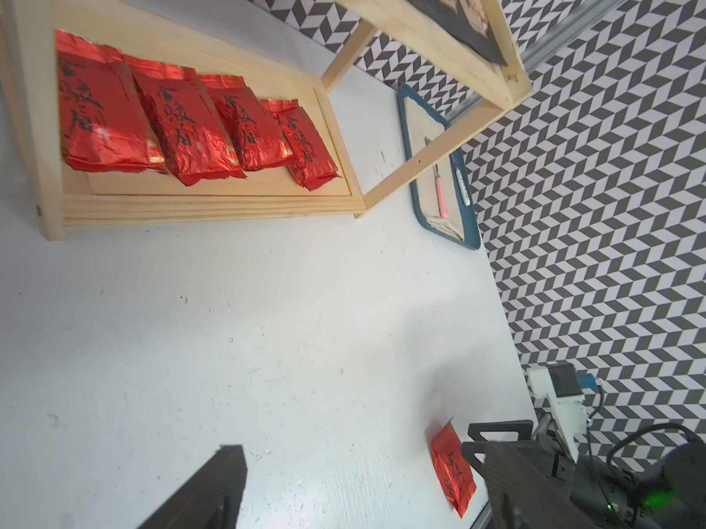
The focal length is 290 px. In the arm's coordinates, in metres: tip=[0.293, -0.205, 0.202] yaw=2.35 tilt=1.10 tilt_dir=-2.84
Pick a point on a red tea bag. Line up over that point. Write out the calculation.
Red tea bag: pixel (109, 140)
Where the gripper would land: (186, 441)
Offset right in the image ≈ -0.099 m
Offset up in the image ≈ 0.169 m
Image right, in the arm's axes = (cos(yaw), sin(yaw)) = (cos(2.35), sin(2.35)) = (-0.703, 0.711)
Image up, in the arm's axes = (-sin(yaw), cos(yaw)) = (-0.711, -0.703)
Move = offset right · image right + offset up · image up = -0.099 · (-0.703, 0.711) + 0.169 · (-0.711, -0.703) = (-0.051, -0.189) m
Target = tip + move = (0.293, -0.205) + (-0.051, -0.189) = (0.242, -0.394) m
Length of the move = √((-0.051)² + (-0.189)²) = 0.196 m
Lined up before the move (within 0.02 m)? 0.196 ≥ 0.02, so no
